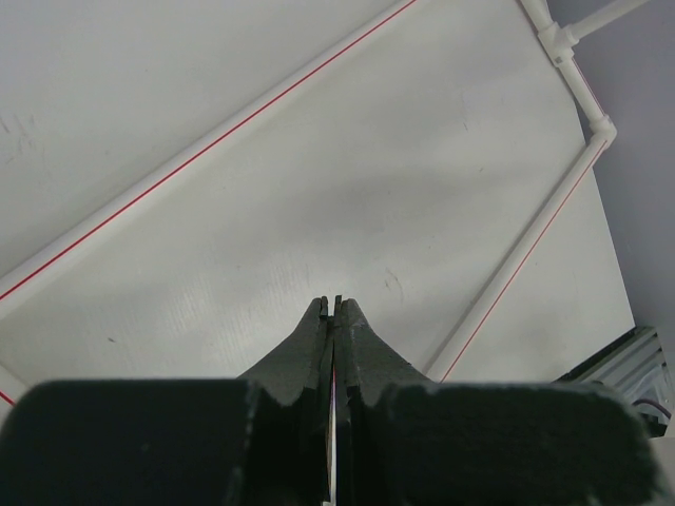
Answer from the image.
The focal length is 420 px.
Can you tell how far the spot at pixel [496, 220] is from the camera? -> Around 60.6 centimetres
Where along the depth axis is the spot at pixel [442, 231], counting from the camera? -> Around 55.8 centimetres
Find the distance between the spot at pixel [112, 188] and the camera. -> Around 38.4 centimetres
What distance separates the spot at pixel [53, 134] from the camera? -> Around 36.7 centimetres
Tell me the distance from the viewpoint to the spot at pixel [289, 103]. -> Around 47.1 centimetres
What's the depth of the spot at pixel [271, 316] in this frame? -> Around 44.0 centimetres
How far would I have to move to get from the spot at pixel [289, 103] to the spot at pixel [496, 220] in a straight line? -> Around 33.9 centimetres
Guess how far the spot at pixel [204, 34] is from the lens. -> Around 43.9 centimetres
